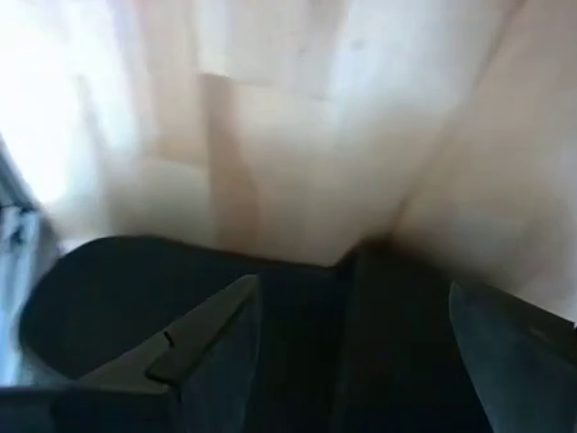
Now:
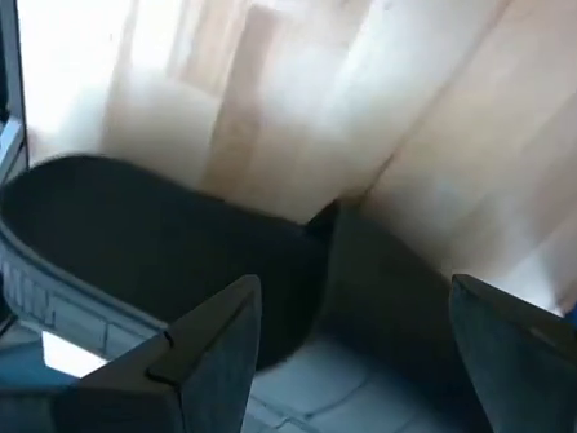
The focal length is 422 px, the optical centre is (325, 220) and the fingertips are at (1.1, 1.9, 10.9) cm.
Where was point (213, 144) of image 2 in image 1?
[215, 208]
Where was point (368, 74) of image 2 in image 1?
[356, 119]
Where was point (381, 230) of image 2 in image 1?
[416, 263]
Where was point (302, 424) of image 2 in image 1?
out of view
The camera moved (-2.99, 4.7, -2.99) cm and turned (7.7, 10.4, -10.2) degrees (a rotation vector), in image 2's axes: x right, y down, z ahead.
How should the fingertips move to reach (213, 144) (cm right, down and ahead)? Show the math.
Match in image 1: (215, 208)
Lens distortion: small
With the camera's turn undone = (215, 208) rotated by (-7.7, -10.4, 10.2) degrees = (127, 238)
Disparity in y = 238 - 144 = 94 px
Pixels from centre = 238 - 220 = 18 px
Depth = (focal length * move down - pixels from centre * move ahead) / disparity = (422 * 4.7 - 18 * (-2.99)) / 94 = (1983.4 - (-53.82)) / 94 = 2037.22 / 94 = 21.7 cm
Right of the camera = (x - centre x) * depth / focal length = (213 - 325) * 21.7 / 422 = -5.8 cm
Down from the camera = (y - centre y) * depth / focal length = (144 - 220) * 21.7 / 422 = -3.9 cm
From the fingertips = (right, down, depth) - fingertips = (-5.8, -3.9, 21.7) - (1.1, 1.9, 10.9) = (-6.9, -5.8, 10.8) cm
Is that point where the fingertips would close? no
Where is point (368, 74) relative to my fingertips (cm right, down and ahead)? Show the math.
Match in image 1: (356, 119)
Lens distortion: small
With the camera's turn undone = (356, 119) rotated by (-7.7, -10.4, 10.2) degrees = (292, 177)
Disparity in y = 177 - 74 = 103 px
Pixels from centre = 177 - 220 = -43 px
Depth = (focal length * move down - pixels from centre * move ahead) / disparity = (422 * 4.7 - (-43) * (-2.99)) / 103 = (1983.4 - 128.57) / 103 = 1854.83 / 103 = 18.0 cm
Right of the camera = (x - centre x) * depth / focal length = (368 - 325) * 18.0 / 422 = 1.8 cm
Down from the camera = (y - centre y) * depth / focal length = (74 - 220) * 18.0 / 422 = -6.2 cm
From the fingertips = (right, down, depth) - fingertips = (1.8, -6.2, 18.0) - (1.1, 1.9, 10.9) = (0.7, -8.1, 7.1) cm
Is that point where the fingertips would close? no
